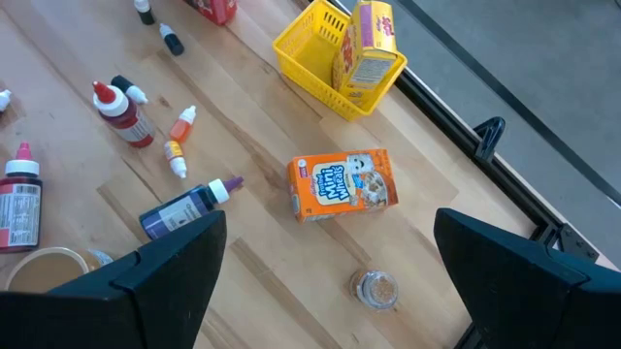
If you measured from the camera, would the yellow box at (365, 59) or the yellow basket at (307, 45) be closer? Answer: The yellow box.
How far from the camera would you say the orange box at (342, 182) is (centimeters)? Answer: 37.6cm.
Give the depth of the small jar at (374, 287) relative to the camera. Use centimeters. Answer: 33.4cm.
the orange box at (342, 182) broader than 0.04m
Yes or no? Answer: Yes.
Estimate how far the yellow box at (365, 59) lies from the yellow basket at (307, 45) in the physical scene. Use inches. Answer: 5.9in.
